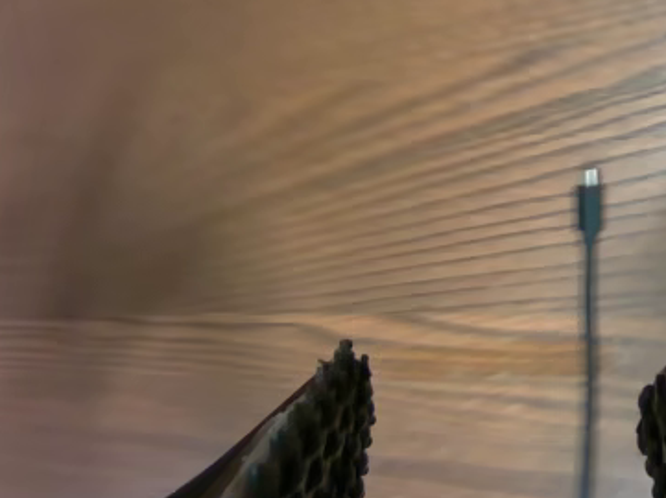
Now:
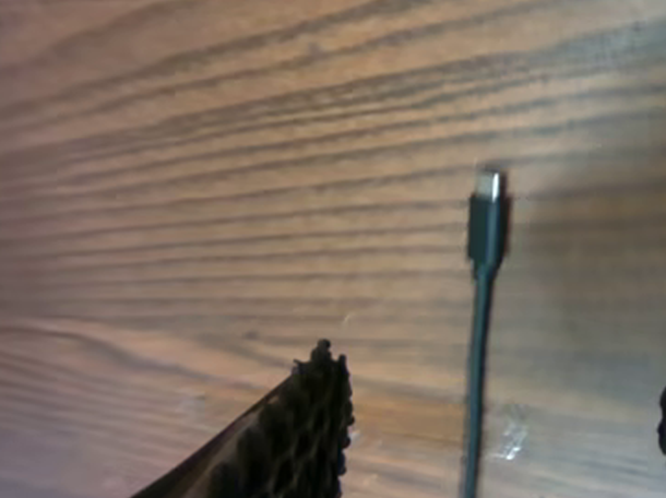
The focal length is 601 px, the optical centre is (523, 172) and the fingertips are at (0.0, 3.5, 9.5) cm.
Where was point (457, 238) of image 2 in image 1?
[567, 219]
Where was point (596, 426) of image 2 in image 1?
out of view
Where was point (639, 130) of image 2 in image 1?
out of view
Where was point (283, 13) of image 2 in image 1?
[438, 81]
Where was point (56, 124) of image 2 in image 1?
[282, 175]
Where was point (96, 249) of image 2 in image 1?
[310, 259]
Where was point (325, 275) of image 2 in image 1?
[477, 257]
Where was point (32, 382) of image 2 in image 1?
[262, 363]
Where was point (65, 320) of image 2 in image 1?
[286, 313]
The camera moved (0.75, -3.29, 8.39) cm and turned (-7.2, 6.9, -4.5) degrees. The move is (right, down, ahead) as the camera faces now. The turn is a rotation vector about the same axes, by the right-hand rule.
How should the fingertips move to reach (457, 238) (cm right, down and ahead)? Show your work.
Same point in image 1: (567, 219)
Lens distortion: small
With the camera's turn undone = (567, 219) rotated by (7.2, -6.9, 4.5) degrees = (494, 144)
Disparity in y = 144 - 238 = -94 px
Pixels from centre = 144 - 172 = -28 px
Depth = (focal length * move down - pixels from centre * move ahead) / disparity = (601 * (-3.29) - (-28) * 8.39) / (-94) = (-1977.29 - (-234.92)) / (-94) = -1742.37 / (-94) = 18.5 cm
Right of the camera = (x - centre x) * depth / focal length = (457 - 523) * 18.5 / 601 = -2.0 cm
Down from the camera = (y - centre y) * depth / focal length = (238 - 172) * 18.5 / 601 = 2.0 cm
Offset = (right, down, depth) - fingertips = (-2.0, 2.0, 18.5) - (0.0, 3.5, 9.5) = (-2.0, -1.5, 9.0) cm
Is that point where the fingertips would close? no
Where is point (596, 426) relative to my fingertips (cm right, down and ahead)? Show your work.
Same point in image 1: out of view, so can't triangulate
Depth by eye: about 18.0 cm
Right of the camera = (x - centre x) * depth / focal length = (596 - 523) * 18.0 / 601 = 2.2 cm
Down from the camera = (y - centre y) * depth / focal length = (426 - 172) * 18.0 / 601 = 7.6 cm
Offset = (right, down, depth) - fingertips = (2.2, 7.6, 18.0) - (0.0, 3.5, 9.5) = (2.2, 4.1, 8.5) cm
Is that point where the fingertips would close? no
